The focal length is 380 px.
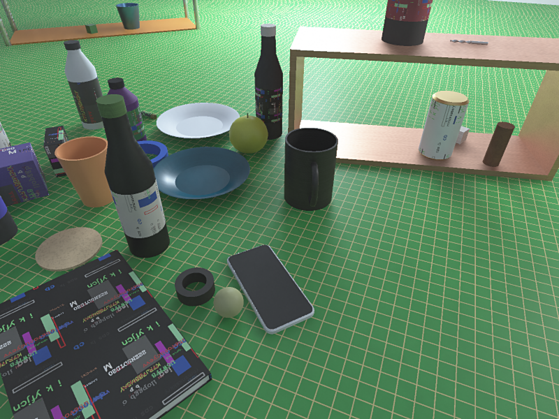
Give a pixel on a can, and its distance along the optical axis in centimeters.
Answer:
[443, 124], 71.7 centimeters

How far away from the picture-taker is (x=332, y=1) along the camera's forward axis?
2.210 meters

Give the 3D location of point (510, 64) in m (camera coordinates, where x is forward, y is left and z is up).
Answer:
(0.619, -0.377, 0.237)

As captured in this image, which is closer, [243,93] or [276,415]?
[276,415]

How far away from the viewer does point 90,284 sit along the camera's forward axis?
1.644 ft

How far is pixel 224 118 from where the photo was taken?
922 mm

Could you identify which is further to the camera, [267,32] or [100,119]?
[100,119]

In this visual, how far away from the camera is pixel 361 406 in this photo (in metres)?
0.394

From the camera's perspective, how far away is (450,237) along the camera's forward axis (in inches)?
23.73

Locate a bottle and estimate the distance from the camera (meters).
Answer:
[132, 182], 0.480 meters

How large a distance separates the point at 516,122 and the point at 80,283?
1005mm

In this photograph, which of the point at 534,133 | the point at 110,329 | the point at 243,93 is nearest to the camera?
the point at 110,329

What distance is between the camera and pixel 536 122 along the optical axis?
78.5cm

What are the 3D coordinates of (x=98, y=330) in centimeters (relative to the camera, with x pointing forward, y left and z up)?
(44.6, 21.3, -14.3)

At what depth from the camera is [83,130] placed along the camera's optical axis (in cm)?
88.4

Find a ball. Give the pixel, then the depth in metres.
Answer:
[228, 302], 0.457 metres

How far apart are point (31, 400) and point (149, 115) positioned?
0.692 meters

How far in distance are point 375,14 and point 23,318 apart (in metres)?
2.016

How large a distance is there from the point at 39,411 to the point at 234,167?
486mm

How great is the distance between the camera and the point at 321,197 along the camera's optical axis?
2.099ft
